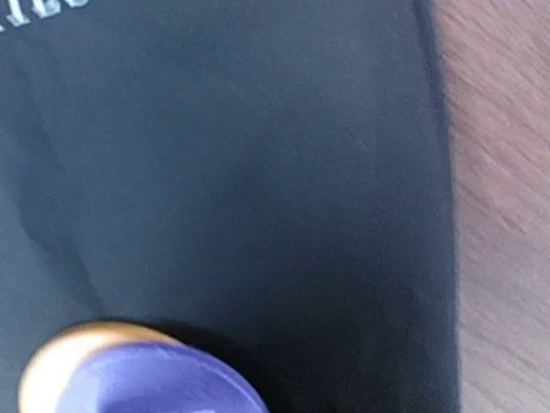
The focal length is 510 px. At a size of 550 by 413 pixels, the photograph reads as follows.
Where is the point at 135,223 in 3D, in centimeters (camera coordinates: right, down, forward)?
(-2.5, 0.3, 8.8)

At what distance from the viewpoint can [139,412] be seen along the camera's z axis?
0.287 feet

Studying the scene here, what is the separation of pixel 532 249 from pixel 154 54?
8.8 centimetres

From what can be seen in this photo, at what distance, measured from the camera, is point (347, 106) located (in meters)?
0.085

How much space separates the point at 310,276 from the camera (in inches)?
3.64

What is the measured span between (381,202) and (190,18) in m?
0.046

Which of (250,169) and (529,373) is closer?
(250,169)

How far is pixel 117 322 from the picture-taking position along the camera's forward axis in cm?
9.3

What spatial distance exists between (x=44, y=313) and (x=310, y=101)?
0.213 feet

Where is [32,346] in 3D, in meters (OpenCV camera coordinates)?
(-0.049, 0.030, 0.093)

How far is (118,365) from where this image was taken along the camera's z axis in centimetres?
8.6

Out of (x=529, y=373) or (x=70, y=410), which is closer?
(x=70, y=410)

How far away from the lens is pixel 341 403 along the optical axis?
0.100 m

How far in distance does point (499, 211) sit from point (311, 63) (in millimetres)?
51

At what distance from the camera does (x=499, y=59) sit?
0.092m

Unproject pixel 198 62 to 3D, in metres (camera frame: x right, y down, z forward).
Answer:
(-0.012, -0.024, 0.081)

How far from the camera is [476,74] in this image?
3.64 inches

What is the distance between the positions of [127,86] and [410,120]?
4.9 centimetres

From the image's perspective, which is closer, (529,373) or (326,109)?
(326,109)

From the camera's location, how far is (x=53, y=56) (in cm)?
7.9

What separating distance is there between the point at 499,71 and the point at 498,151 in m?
0.016
